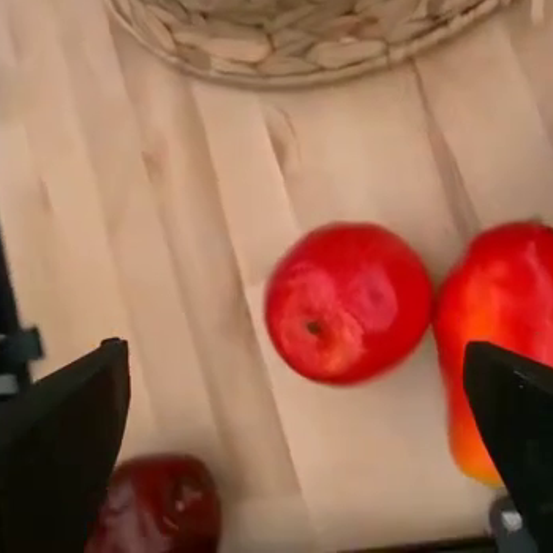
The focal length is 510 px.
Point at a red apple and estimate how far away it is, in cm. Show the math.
Pixel: (349, 286)
Opposite edges: (266, 304), (430, 304)
Span in pixels = 430 - 266 = 164 px
Actual span ≈ 7.6 cm
Distance from the camera = focal length × actual span / span in pixels = 510 × 7.6 / 164 = 23.6 cm
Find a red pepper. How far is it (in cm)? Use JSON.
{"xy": [160, 514], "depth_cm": 27.2}
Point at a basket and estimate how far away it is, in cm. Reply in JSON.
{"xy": [248, 33], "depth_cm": 30.3}
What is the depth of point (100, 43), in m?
0.36
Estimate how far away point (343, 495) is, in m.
0.29
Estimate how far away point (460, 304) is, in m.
0.23
